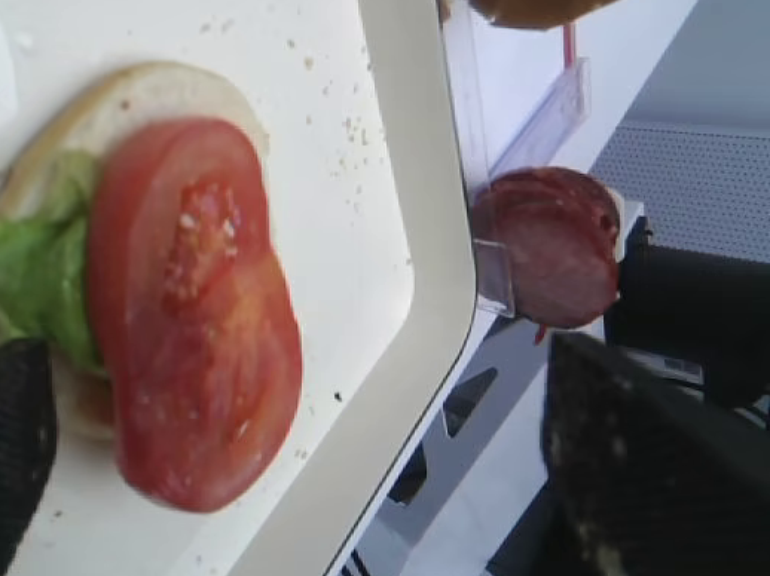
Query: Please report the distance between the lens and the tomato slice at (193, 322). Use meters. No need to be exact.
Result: 0.16 meters.
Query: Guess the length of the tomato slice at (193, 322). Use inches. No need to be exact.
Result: 3 inches.
